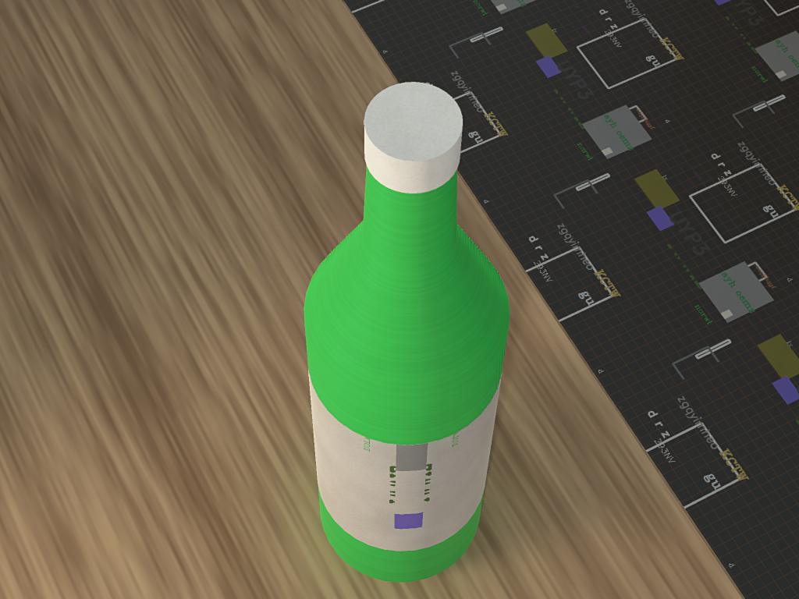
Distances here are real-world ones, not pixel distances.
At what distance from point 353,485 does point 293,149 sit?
0.262m

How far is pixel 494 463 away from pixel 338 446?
15.3 cm

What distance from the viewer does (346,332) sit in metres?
0.536

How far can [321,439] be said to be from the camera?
0.616m

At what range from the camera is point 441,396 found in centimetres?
54.5

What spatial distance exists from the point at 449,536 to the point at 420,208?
0.768ft

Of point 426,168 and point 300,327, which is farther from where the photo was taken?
point 300,327

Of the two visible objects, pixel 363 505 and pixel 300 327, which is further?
pixel 300 327

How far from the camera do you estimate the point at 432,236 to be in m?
0.495

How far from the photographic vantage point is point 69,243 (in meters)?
0.795

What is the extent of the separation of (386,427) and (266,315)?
22.5cm

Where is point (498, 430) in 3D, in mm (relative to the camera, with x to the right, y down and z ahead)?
(48, 64, 744)

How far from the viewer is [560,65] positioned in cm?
185.7

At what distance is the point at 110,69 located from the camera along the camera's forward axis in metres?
0.854

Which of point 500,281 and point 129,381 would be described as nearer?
point 500,281

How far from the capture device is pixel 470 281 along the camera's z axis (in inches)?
20.83

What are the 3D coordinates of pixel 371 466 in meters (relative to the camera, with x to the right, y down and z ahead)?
(-0.011, 0.065, 0.597)
